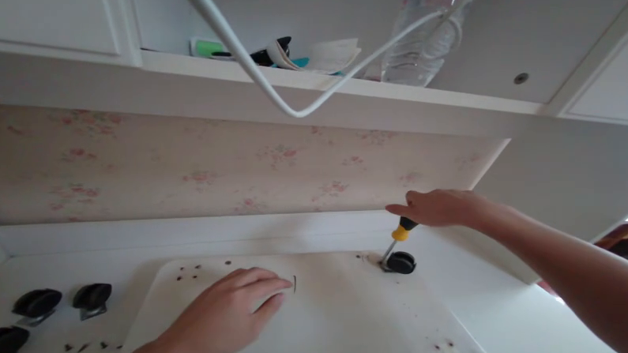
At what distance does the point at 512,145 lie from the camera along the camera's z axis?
70.6 centimetres

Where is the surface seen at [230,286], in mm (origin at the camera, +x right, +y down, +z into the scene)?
(-91, 159, 257)

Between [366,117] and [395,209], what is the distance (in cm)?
28.7

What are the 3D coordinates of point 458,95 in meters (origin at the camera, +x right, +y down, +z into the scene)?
(0.135, -0.100, 0.238)

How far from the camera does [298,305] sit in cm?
38.4

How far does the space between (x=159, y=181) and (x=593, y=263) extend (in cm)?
66.7

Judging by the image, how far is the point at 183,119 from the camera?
1.530ft

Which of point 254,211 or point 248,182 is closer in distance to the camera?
point 248,182

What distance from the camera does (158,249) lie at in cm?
50.0

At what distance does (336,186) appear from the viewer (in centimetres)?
66.1

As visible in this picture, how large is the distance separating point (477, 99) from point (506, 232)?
0.576ft

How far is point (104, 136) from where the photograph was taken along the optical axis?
448mm

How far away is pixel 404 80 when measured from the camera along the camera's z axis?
0.31 meters

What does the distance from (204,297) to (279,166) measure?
37.8 cm

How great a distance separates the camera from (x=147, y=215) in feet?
1.93

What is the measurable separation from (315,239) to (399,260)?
238mm

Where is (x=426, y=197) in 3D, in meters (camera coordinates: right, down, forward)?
(0.163, 0.042, 0.358)

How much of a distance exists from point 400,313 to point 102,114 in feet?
2.22

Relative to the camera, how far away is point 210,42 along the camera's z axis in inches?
12.10
